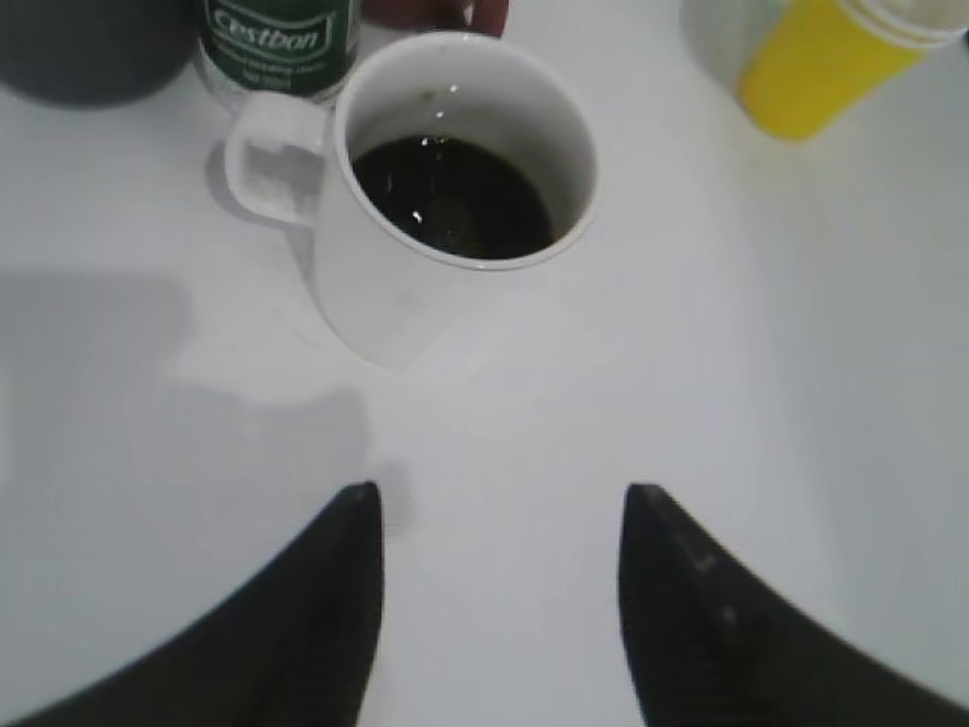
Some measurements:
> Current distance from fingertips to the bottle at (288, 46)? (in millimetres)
approx. 208 millimetres
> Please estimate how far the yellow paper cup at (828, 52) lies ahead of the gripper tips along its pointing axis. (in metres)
approx. 0.237 metres
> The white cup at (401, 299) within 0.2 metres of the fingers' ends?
yes
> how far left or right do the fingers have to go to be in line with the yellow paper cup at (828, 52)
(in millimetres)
right 139 millimetres
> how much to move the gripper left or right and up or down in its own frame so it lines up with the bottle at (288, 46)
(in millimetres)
left 72 millimetres; up 77 millimetres
